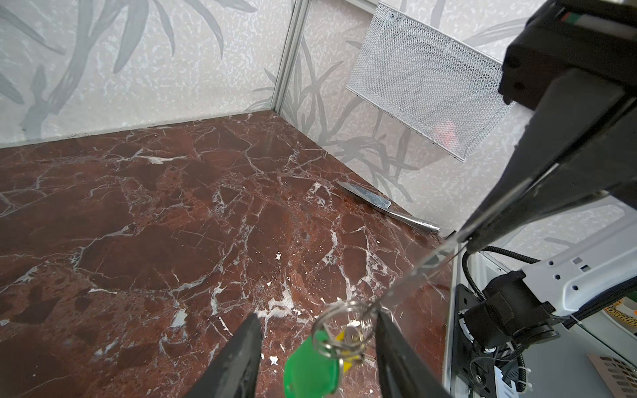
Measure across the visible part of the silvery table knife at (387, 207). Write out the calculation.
Actual span ≈ 29.5 cm
Edge pixels: (337, 182), (438, 233)
Span in the image = √((438 − 337)² + (233 − 182)²) = 113 px
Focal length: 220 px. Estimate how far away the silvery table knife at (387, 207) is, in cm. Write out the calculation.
Distance from the camera = focal length × actual span / span in the image = 220 × 29.5 / 113 = 57.4 cm
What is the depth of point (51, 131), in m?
0.40
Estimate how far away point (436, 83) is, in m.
0.54
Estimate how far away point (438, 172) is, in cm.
65.3
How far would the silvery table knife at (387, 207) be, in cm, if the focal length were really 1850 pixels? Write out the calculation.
Distance from the camera = focal length × actual span / span in the image = 1850 × 29.5 / 113 = 483.0 cm
